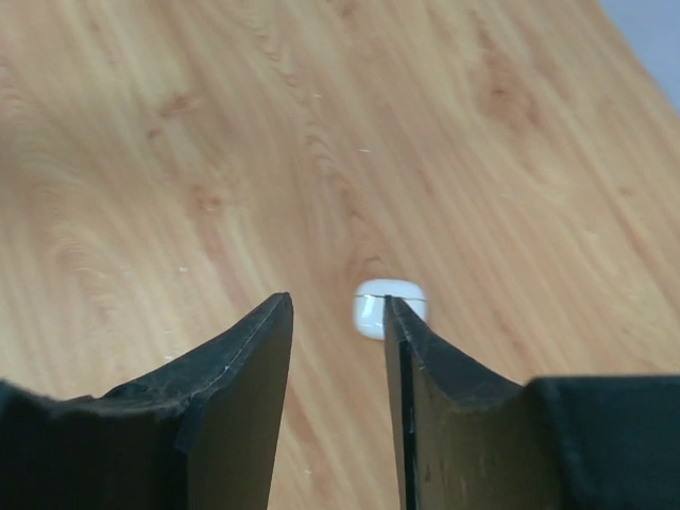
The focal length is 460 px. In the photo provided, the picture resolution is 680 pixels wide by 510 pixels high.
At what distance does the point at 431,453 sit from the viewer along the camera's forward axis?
7.1 cm

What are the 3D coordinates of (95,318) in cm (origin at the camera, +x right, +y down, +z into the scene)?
(-17.8, 4.6, 33.6)

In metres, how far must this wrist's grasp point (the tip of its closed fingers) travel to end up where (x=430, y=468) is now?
0.08

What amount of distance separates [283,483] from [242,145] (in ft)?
0.85

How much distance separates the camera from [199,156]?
373mm

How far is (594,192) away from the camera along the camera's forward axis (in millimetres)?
394

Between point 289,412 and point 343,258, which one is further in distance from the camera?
point 343,258

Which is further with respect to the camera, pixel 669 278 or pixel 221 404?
pixel 669 278

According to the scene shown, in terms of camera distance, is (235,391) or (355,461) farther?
(355,461)

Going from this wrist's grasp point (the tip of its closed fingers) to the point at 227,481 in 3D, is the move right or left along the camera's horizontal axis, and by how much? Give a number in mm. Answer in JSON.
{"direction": "left", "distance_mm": 19}

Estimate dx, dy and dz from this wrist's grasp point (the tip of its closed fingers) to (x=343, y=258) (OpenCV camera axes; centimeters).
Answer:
(0.4, -1.4, 21.2)

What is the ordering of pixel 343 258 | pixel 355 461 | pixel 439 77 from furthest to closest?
pixel 439 77 → pixel 343 258 → pixel 355 461

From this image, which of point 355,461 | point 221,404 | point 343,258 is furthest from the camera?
point 343,258

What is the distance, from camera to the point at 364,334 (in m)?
0.33

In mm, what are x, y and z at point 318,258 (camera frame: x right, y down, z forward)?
(-17, 3, 360)

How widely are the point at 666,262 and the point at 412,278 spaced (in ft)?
0.74

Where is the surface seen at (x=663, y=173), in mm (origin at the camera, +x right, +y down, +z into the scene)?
(297, -75, 404)

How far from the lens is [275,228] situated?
0.36 metres

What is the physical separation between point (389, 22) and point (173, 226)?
269mm

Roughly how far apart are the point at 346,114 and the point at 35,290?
0.910ft

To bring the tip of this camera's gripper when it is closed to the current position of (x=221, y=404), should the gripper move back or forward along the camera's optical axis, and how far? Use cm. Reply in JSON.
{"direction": "back", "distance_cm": 7.0}

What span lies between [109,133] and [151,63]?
7.2 cm

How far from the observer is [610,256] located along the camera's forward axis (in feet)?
1.25

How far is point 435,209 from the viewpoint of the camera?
14.87 inches

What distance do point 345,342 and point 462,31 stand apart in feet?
1.01

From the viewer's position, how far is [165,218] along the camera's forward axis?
0.36 meters

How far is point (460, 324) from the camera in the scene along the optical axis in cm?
35.6
